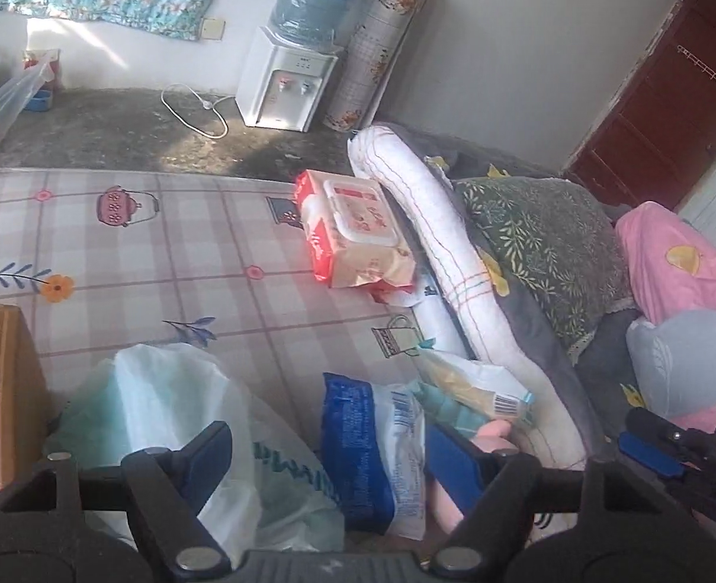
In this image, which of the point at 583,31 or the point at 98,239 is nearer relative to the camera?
the point at 98,239

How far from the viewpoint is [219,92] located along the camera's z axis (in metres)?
1.683

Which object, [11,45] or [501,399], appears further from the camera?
[11,45]

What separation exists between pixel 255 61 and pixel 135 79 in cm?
49.6

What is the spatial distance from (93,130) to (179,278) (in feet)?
4.080

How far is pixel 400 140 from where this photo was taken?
0.604 meters

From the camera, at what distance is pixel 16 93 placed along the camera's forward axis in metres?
1.050

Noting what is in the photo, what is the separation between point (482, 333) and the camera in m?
0.469

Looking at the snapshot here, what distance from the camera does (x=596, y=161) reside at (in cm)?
254.0

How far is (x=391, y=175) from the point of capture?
1.932 feet

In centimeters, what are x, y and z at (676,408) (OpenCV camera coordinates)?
(45.9, 15.4, 49.7)

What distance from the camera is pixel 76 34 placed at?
1218 millimetres

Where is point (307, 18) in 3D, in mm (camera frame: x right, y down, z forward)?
(-162, -976, 1358)

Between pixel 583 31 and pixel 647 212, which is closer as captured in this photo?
pixel 647 212

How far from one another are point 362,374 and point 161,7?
1.598 meters

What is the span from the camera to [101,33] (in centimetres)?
127.0

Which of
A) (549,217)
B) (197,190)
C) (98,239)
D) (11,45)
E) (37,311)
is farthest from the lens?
(11,45)

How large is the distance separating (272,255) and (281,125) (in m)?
1.345

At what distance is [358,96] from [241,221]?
1429mm

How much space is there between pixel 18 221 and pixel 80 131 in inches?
44.58

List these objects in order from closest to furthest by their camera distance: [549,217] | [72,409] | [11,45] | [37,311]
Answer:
[72,409] → [37,311] → [549,217] → [11,45]

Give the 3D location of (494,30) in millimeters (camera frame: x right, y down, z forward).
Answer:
(656, -1243, 1776)

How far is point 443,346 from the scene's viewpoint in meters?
0.492
